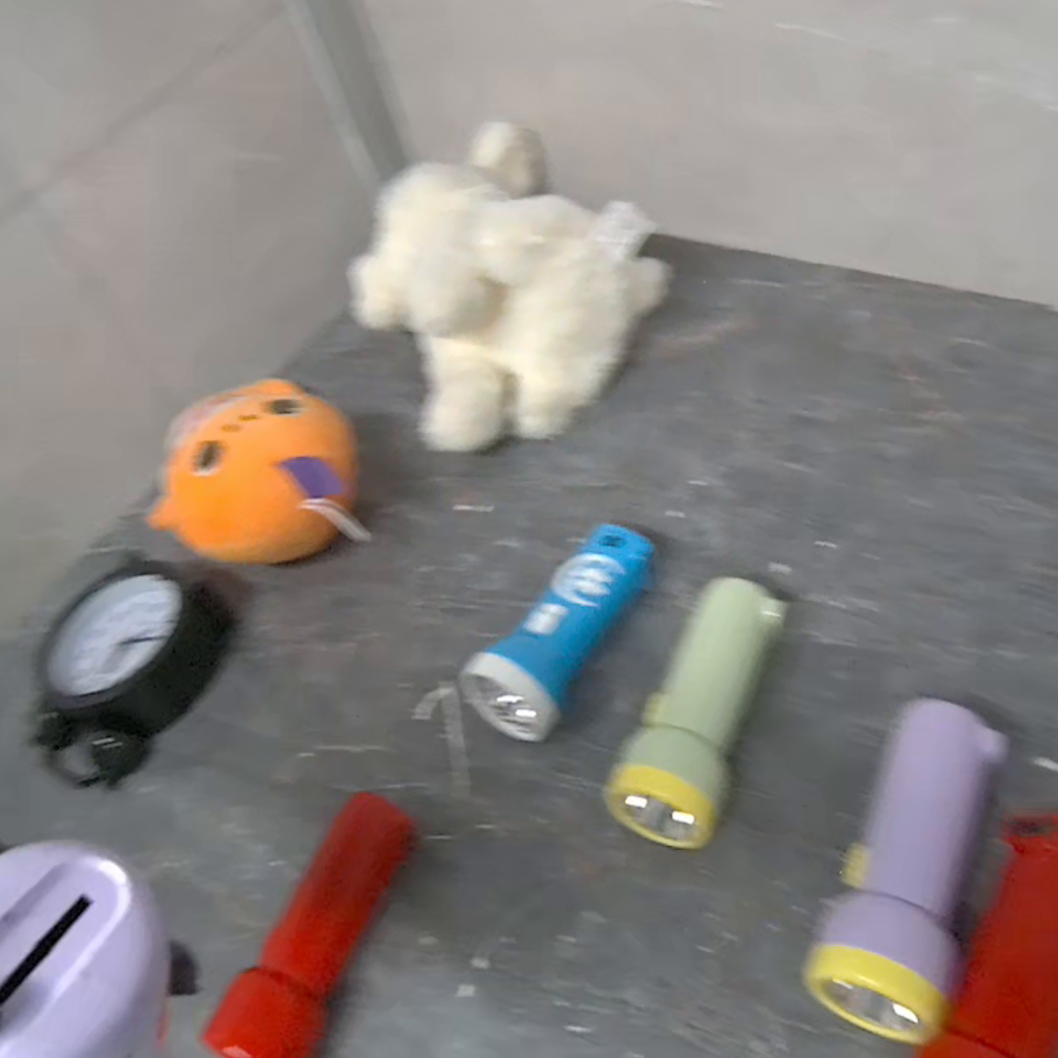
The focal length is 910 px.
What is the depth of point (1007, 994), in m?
0.308
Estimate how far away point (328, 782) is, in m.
0.494
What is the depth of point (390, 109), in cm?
80.2
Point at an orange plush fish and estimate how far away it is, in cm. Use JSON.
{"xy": [263, 448], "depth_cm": 53.5}
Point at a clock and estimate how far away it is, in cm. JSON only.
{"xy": [136, 645], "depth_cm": 56.4}
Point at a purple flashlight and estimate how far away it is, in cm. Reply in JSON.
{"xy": [879, 968], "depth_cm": 31.6}
